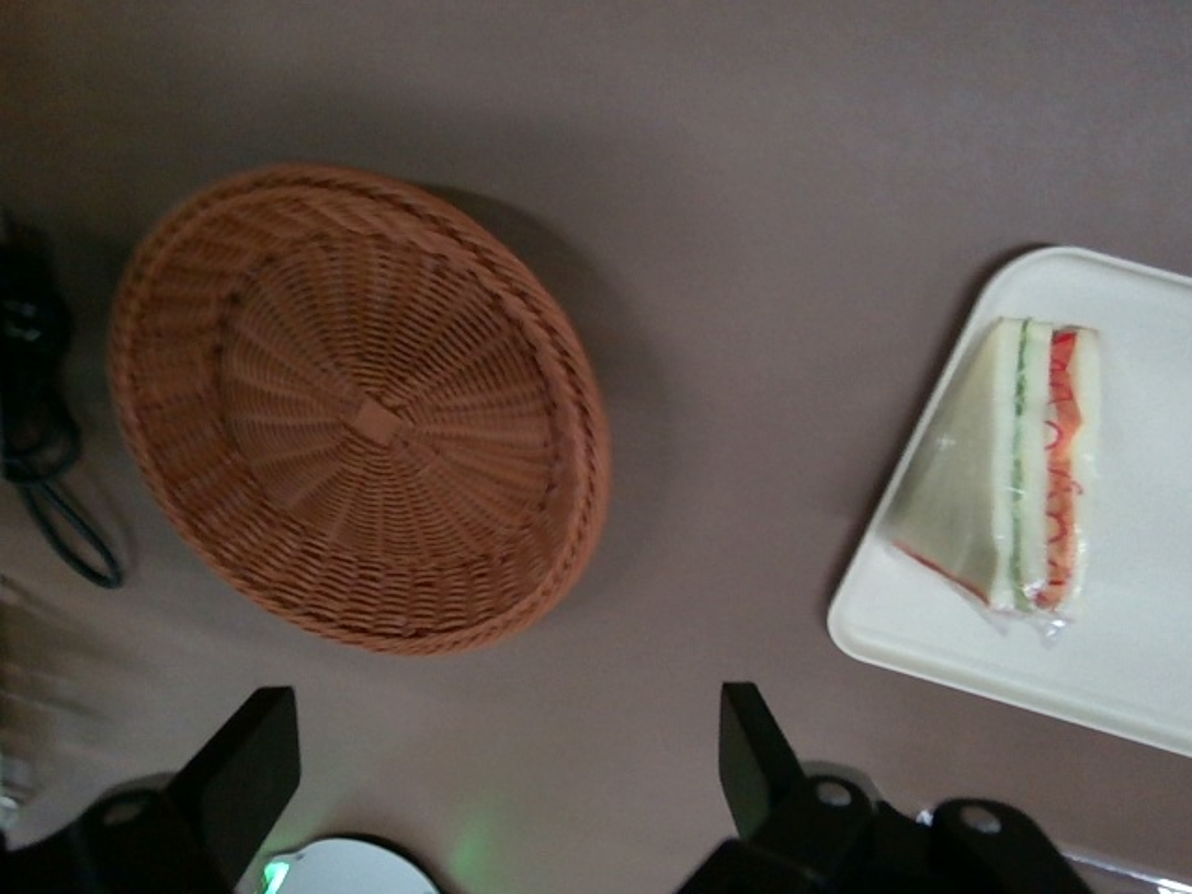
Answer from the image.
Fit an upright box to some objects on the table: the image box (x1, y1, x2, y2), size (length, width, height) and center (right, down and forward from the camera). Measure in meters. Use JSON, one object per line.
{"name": "brown wicker basket", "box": [110, 166, 609, 654], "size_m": [0.281, 0.280, 0.060], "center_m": [-0.130, -0.013, 0.424]}

